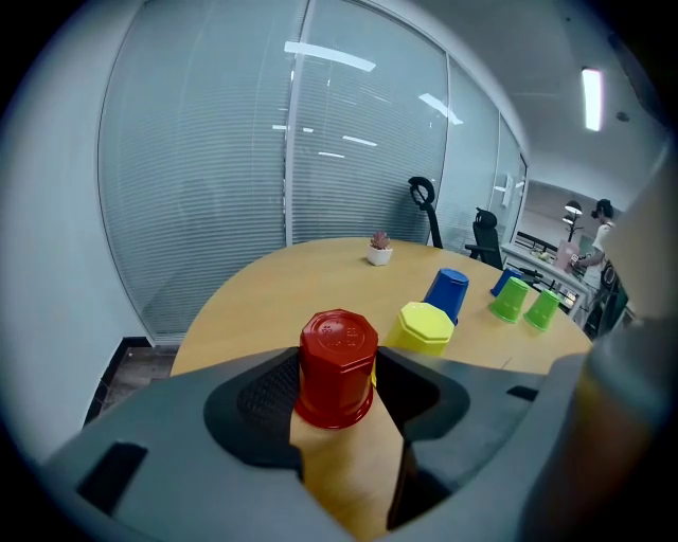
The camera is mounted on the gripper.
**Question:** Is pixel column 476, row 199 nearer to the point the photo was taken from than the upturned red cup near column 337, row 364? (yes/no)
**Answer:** No

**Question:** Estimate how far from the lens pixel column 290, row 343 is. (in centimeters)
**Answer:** 18.1

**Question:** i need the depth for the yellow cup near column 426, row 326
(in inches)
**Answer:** 4.5

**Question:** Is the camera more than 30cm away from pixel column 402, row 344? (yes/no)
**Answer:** No

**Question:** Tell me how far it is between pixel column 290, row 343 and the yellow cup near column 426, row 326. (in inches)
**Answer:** 5.9

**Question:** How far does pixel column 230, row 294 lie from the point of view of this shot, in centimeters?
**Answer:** 24.9

